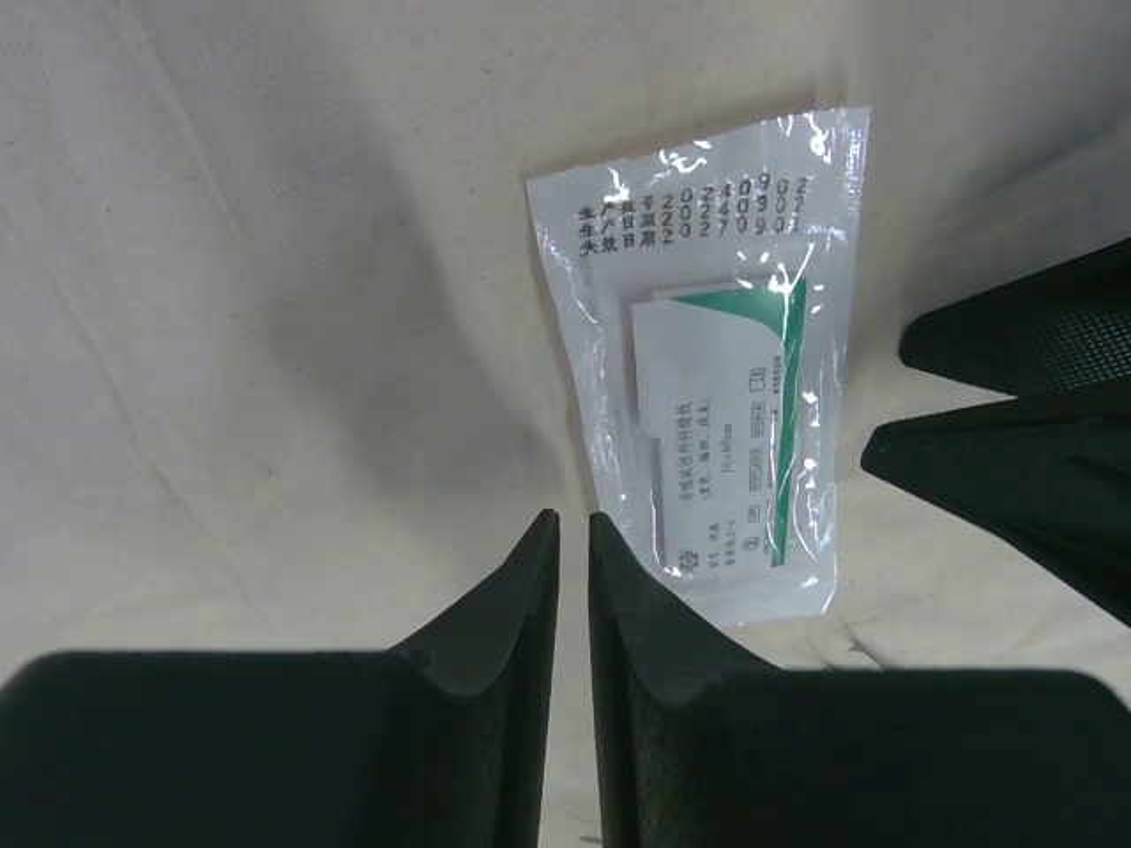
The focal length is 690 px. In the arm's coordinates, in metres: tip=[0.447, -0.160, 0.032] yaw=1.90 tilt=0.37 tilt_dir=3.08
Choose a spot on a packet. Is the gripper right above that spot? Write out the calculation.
Packet: pixel (725, 424)
Where the gripper would land: (565, 494)
Error right in the picture ≈ 0.036 m
Error up in the picture ≈ 0.015 m
Picture right, in the arm's axes = (cos(yaw), sin(yaw)) = (cos(1.90), sin(1.90)) = (-0.323, 0.946)
Picture up, in the arm's axes = (-sin(yaw), cos(yaw)) = (-0.946, -0.323)
Move = error right × picture right + error up × picture up = 0.036 × (-0.323, 0.946) + 0.015 × (-0.946, -0.323) = (-0.026, 0.029) m
Target = tip + move = (0.447, -0.160) + (-0.026, 0.029) = (0.421, -0.131) m
Distance to move = √((-0.026)² + 0.029²) = 0.039 m
Lined up (within 0.02 m)? 0.039 ≥ 0.02, so no
